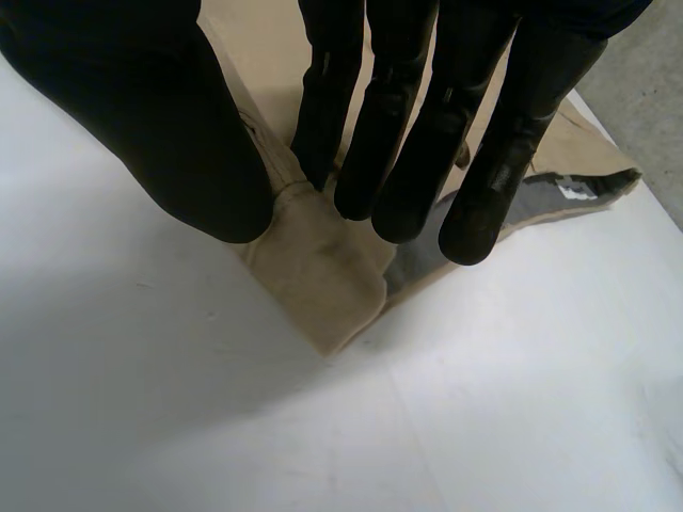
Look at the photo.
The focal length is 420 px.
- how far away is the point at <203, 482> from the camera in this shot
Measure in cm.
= 9.6
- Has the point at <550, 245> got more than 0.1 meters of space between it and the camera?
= Yes
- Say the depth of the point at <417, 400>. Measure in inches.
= 5.6
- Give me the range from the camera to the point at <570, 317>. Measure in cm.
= 22.8
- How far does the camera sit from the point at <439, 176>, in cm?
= 12.6
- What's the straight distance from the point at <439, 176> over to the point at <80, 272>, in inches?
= 4.0
